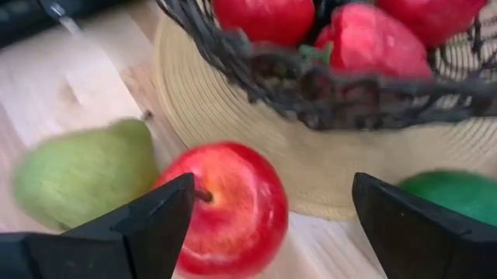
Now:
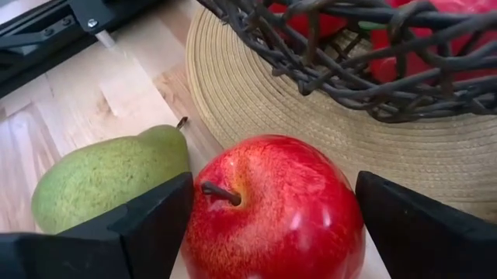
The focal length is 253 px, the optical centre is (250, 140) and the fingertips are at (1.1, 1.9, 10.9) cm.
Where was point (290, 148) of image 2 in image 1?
[246, 156]
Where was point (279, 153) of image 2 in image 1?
[239, 160]
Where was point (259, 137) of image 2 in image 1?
[221, 143]
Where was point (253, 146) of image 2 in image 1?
[217, 153]
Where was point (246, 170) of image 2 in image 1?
[215, 174]
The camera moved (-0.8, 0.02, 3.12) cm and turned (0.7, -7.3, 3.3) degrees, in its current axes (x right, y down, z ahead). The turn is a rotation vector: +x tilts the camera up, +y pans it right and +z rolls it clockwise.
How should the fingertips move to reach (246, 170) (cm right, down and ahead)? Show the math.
Match in image 1: (215, 174)
Lens distortion: small
Without the rotation = (215, 174) rotated by (-0.7, 7.3, -3.3) degrees = (249, 178)
Shift in y = 178 - 170 = 8 px, too small to triangulate
Estimated depth ≈ 10.0 cm
Right of the camera = (x - centre x) × depth / focal length = (246 - 250) × 10.0 / 253 = -0.2 cm
Down from the camera = (y - centre y) × depth / focal length = (170 - 140) × 10.0 / 253 = 1.2 cm
From the fingertips = (right, down, depth) - fingertips = (-0.2, 1.2, 10.0) - (1.1, 1.9, 10.9) = (-1.3, -0.7, -0.9) cm
If I closed now, would that point be between the fingertips? yes
